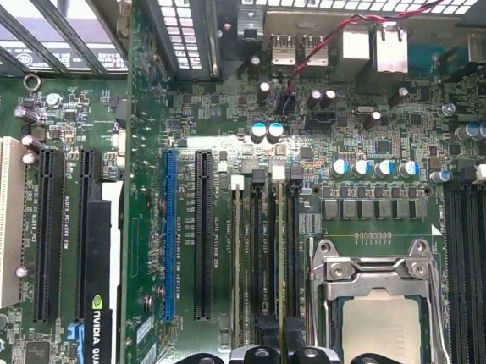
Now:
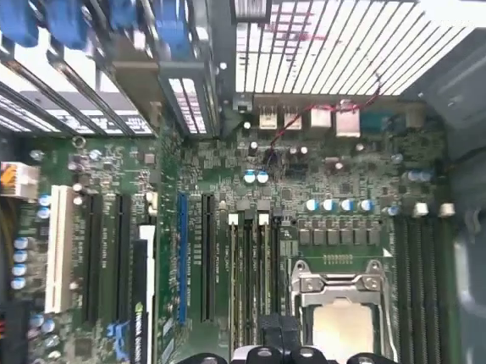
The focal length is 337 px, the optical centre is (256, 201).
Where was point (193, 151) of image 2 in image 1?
[184, 96]
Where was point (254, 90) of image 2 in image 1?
[267, 2]
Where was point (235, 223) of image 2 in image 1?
[240, 187]
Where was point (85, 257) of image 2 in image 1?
[38, 235]
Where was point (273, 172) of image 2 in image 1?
[289, 124]
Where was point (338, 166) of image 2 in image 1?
[375, 115]
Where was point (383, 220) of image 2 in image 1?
[431, 188]
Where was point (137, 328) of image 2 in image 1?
[95, 333]
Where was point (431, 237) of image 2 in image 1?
out of view
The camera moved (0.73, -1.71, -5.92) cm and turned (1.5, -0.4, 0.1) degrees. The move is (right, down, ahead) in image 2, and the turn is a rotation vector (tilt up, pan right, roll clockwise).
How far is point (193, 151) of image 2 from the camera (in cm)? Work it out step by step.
In image 1: (184, 96)
Lens distortion: small
Corrected for the turn = (184, 96) rotated by (-1.5, 0.4, -0.1) degrees = (187, 106)
Shift in y = 106 − 151 = -45 px
Pixels from centre = 106 − 201 = -95 px
Depth = (focal length × move down − pixels from centre × move ahead) ÷ shift = (337 × (-1.71) − (-95) × (-5.92)) ÷ (-45) = (-576.27 − 562.4) ÷ (-45) = -1138.67 ÷ (-45) = 25.3 cm
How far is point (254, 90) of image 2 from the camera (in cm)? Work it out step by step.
In image 1: (267, 2)
Lens distortion: small
Corrected for the turn = (267, 2) rotated by (-1.5, 0.4, -0.1) degrees = (269, 14)
Shift in y = 14 − 90 = -76 px
Pixels from centre = 14 − 201 = -187 px
Depth = (focal length × move down − pixels from centre × move ahead) ÷ shift = (337 × (-1.71) − (-187) × (-5.92)) ÷ (-76) = (-576.27 − 1107.04) ÷ (-76) = -1683.31 ÷ (-76) = 22.1 cm
